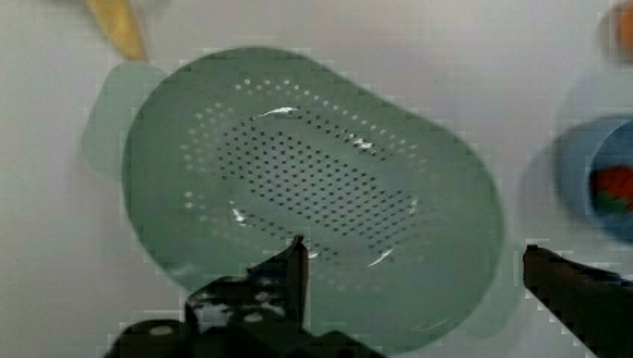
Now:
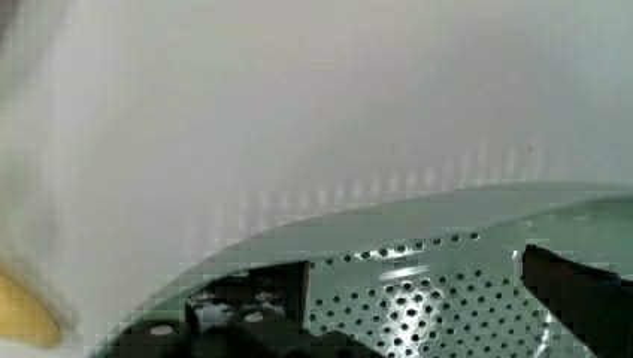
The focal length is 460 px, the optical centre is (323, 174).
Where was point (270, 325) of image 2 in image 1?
on the gripper
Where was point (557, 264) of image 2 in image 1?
on the gripper
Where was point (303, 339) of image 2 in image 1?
on the gripper
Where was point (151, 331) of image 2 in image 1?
on the gripper
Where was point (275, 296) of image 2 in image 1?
on the gripper
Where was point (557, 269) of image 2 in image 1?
on the gripper
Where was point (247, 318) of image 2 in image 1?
on the gripper
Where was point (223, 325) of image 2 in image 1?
on the gripper
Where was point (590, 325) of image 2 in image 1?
on the gripper
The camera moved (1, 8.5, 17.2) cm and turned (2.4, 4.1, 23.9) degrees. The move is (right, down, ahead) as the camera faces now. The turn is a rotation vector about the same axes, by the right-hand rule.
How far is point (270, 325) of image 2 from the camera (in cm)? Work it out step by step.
Match in image 1: it moves with the camera, so can't triangulate
Estimated depth ≈ 9.8 cm
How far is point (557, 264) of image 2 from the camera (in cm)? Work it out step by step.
Match in image 1: it moves with the camera, so can't triangulate
Estimated depth ≈ 14.9 cm
